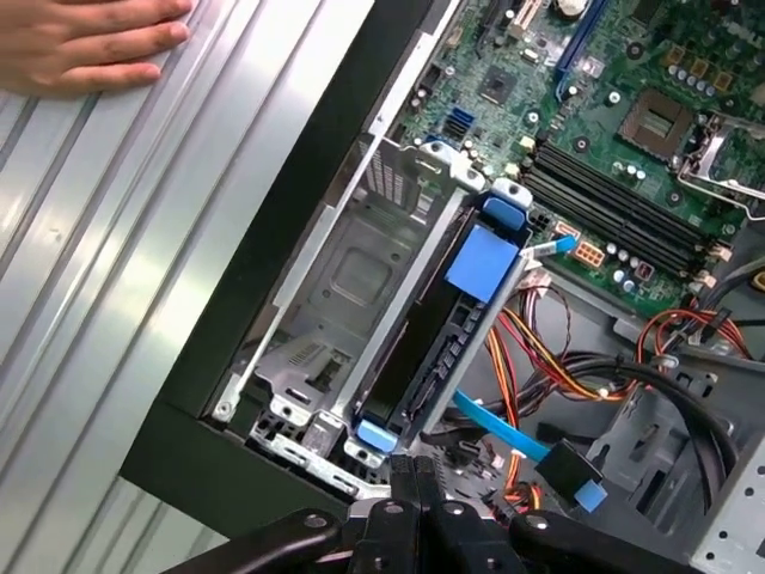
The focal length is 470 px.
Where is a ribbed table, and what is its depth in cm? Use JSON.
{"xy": [108, 275], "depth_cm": 35.7}
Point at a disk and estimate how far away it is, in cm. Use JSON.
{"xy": [430, 341], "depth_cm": 19.8}
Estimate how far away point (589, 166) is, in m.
0.323
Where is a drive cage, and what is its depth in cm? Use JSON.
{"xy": [341, 270], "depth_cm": 34.9}
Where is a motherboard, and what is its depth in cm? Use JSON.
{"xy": [598, 108], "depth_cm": 32.8}
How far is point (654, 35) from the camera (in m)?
0.327
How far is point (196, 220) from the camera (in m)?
0.356
